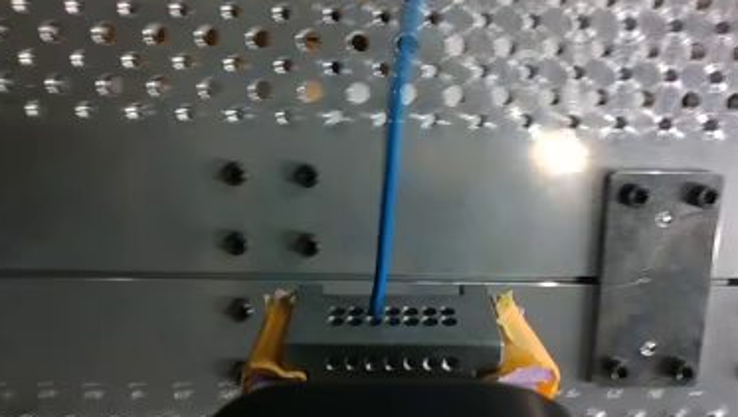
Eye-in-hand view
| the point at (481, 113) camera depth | 25.1 centimeters |
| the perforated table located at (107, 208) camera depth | 25.4 centimeters |
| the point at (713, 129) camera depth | 25.5 centimeters |
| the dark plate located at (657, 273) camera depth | 26.1 centimeters |
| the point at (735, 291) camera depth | 26.8 centimeters |
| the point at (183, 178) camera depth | 25.2 centimeters |
